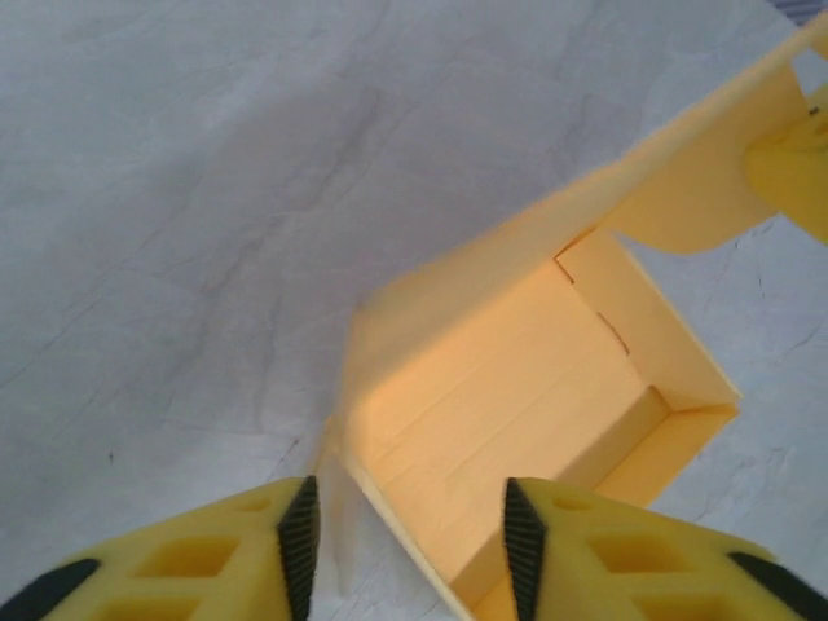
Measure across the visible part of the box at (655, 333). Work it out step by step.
True span ≈ 14.9 cm
Opposite edges: (551, 195), (724, 425)
Span in the image = √((724 − 551)² + (425 − 195)²) = 288 px
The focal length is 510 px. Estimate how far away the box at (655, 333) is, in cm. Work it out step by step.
Distance = focal length × true span ÷ span in the image = 510 × 14.9 ÷ 288 = 26.4 cm
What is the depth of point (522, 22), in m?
0.335
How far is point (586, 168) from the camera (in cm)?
30.6
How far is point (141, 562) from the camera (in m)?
0.062
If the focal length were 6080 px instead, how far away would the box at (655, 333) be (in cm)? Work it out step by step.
Distance = focal length × true span ÷ span in the image = 6080 × 14.9 ÷ 288 = 314.6 cm
